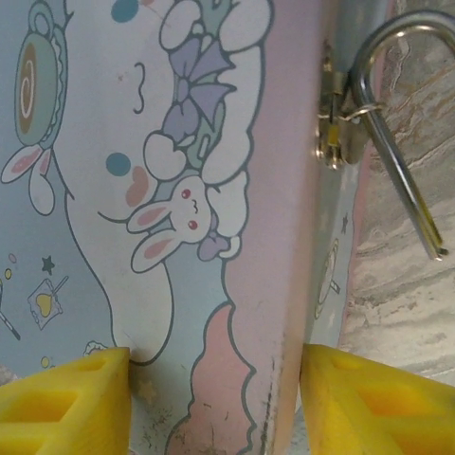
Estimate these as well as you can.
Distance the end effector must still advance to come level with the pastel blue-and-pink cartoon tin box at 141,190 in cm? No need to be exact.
Around 1 centimetre.
